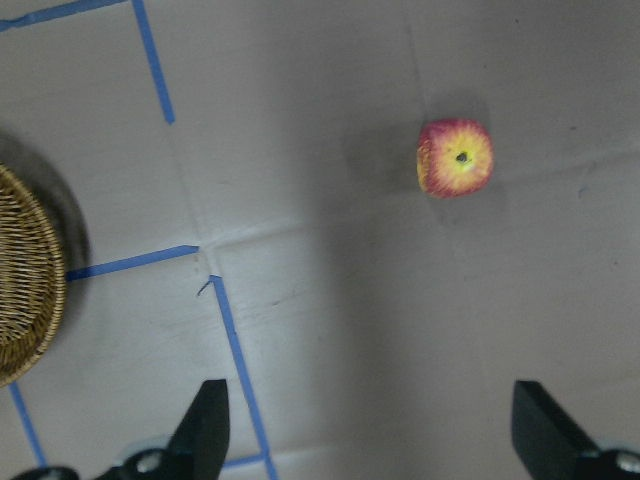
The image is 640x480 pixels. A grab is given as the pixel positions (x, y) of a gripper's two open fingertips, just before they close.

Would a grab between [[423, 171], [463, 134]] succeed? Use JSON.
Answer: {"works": false, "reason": "too_narrow"}

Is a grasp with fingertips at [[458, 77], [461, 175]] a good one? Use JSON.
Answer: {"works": false, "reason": "finger_hits_object"}

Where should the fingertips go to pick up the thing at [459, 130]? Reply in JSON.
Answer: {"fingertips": [[410, 158], [494, 159]]}

